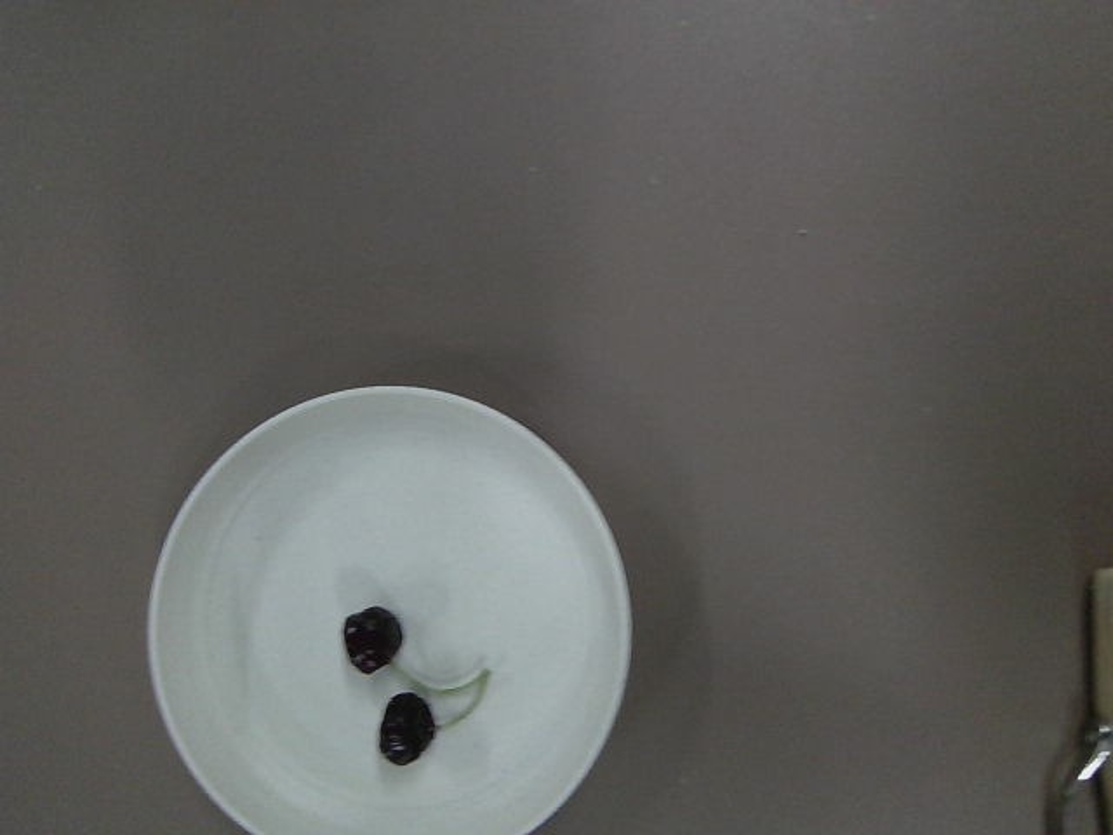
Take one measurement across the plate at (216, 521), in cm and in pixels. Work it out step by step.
Real size ≈ 19.6 cm
Edge pixels: (150, 610), (630, 610)
Size in pixels = 630 - 150 = 480 px
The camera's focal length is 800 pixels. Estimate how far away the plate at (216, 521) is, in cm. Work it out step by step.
Distance from the camera = focal length · real size / size in pixels = 800 · 19.6 / 480 = 32.7 cm
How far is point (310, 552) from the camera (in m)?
0.350
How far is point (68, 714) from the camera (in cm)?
36.2
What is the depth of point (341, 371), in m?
0.355
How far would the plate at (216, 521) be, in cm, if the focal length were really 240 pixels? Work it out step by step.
Distance from the camera = focal length · real size / size in pixels = 240 · 19.6 / 480 = 9.8 cm
